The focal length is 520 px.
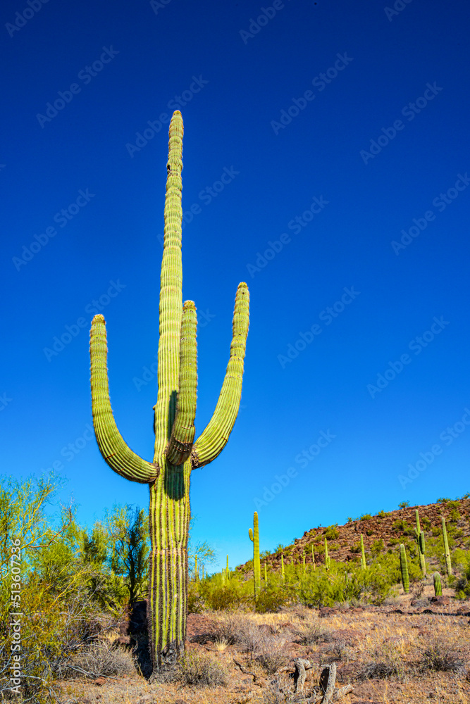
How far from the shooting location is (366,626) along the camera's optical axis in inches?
393

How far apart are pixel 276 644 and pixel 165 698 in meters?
2.42

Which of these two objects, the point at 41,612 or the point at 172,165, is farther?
the point at 172,165

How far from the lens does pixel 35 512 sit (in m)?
8.22

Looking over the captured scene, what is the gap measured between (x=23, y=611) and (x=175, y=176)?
8.19m

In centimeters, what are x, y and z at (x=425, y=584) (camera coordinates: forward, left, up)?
(2028, -742, -904)

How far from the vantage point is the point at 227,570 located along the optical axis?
904 inches

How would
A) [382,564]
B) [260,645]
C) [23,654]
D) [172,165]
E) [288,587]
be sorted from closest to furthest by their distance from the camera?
[23,654]
[260,645]
[172,165]
[288,587]
[382,564]

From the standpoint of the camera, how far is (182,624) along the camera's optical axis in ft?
25.8

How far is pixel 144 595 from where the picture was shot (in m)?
13.6

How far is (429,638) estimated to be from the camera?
8.08m

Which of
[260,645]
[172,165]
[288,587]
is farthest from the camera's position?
[288,587]

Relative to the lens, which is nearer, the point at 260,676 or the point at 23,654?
the point at 23,654

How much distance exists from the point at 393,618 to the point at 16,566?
7931 millimetres

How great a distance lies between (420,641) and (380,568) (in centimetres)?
1301

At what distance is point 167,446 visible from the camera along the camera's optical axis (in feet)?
28.2

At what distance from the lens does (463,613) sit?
11195 mm

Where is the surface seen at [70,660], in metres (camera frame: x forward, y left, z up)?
(7.84, 2.47, -4.63)

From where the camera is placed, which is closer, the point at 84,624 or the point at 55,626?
the point at 55,626

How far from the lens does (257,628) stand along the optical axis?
1031 centimetres

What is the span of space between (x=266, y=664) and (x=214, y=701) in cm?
150

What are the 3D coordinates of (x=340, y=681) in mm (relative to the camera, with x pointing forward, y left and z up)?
(6984, -1414, -4406)

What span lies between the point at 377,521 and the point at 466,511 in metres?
5.72
